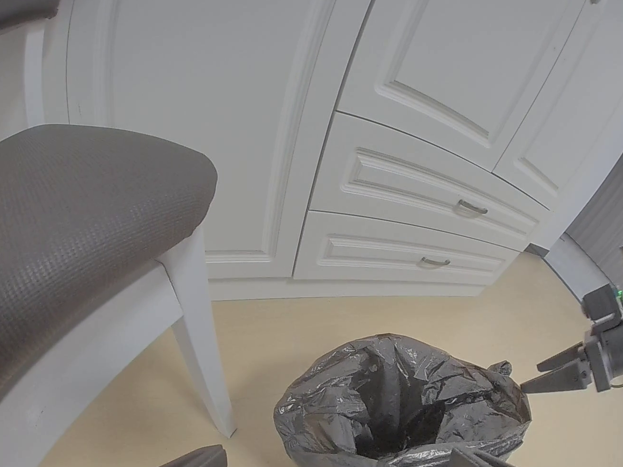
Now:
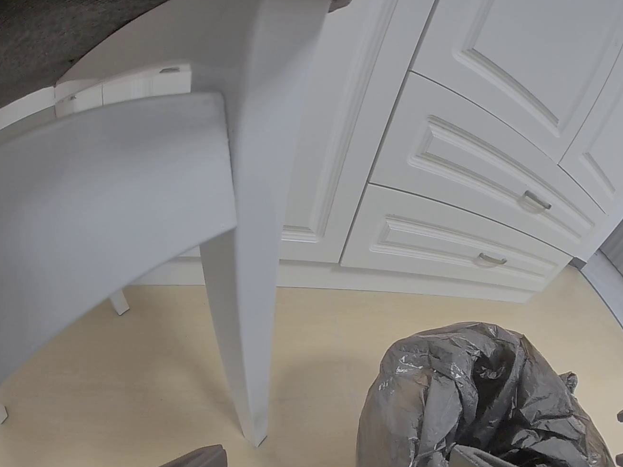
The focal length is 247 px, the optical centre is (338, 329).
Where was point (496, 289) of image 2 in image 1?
[445, 286]
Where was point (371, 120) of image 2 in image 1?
[304, 158]
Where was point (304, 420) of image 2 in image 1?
[267, 413]
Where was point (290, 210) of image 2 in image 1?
[243, 238]
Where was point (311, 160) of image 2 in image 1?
[256, 196]
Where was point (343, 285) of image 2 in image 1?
[299, 294]
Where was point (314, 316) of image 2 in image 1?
[274, 324]
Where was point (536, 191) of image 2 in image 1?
[470, 199]
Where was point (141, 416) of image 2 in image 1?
[132, 420]
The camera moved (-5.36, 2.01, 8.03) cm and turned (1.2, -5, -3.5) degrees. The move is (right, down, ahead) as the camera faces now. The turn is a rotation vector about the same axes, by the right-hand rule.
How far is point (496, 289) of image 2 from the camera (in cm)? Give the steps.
Match in image 1: (445, 286)
Lens distortion: too large to triangulate
Depth by eye: about 70.1 cm
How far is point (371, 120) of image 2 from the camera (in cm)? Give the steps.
Match in image 1: (304, 158)
Lens distortion: too large to triangulate
Depth by eye: about 28.5 cm
